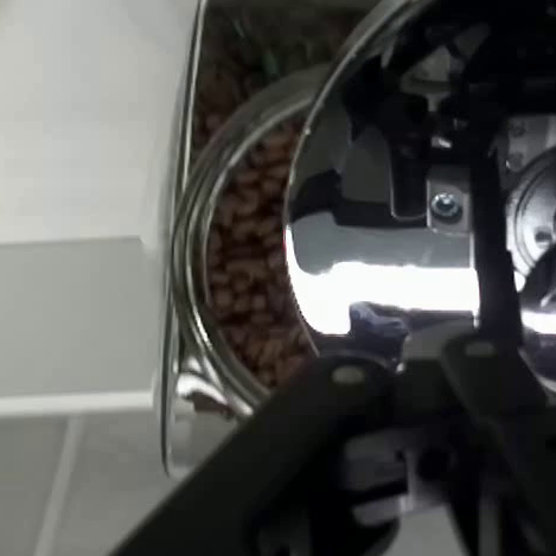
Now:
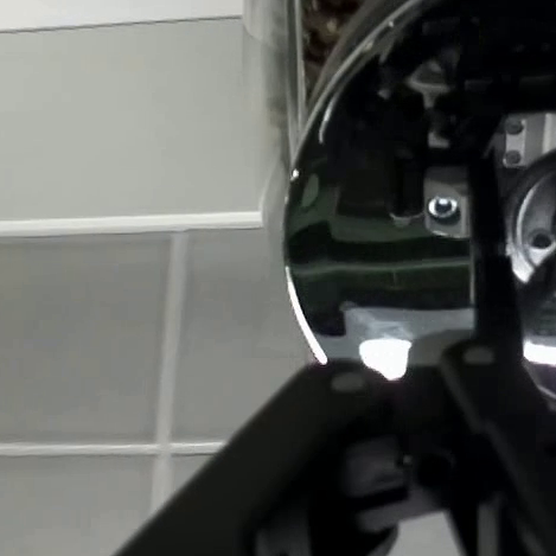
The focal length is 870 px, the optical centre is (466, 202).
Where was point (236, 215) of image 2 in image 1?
[129, 396]
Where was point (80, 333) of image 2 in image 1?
out of view
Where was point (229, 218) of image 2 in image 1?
[122, 400]
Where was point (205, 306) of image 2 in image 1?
[89, 481]
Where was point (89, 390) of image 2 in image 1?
out of view
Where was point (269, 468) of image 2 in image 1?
on the gripper
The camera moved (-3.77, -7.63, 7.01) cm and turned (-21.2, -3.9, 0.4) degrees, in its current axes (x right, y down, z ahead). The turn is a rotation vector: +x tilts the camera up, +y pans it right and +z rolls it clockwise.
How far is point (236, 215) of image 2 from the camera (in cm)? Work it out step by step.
Same point in image 1: (129, 396)
Lens distortion: small
With the camera's turn undone = (129, 396) rotated by (21.2, 3.9, -0.4) degrees = (200, 71)
Parallax in y = 71 - 215 = -144 px
Pixels from centre = 71 - 202 = -131 px
Depth = (focal length * move down - pixels from centre * move ahead) / parallax = (870 * (-7.63) - (-131) * 7.01) / (-144) = (-6638.1 - (-918.31)) / (-144) = -5719.79 / (-144) = 39.7 cm
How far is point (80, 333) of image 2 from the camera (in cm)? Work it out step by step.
Same point in image 1: out of view, so can't triangulate
Depth by eye: about 40.1 cm
